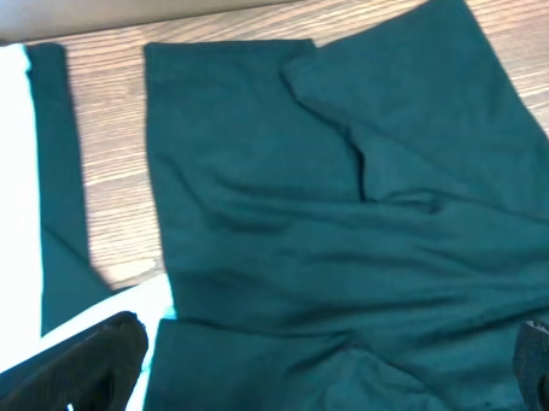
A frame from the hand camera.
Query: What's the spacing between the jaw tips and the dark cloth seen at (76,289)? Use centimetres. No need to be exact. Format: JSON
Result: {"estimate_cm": 36}
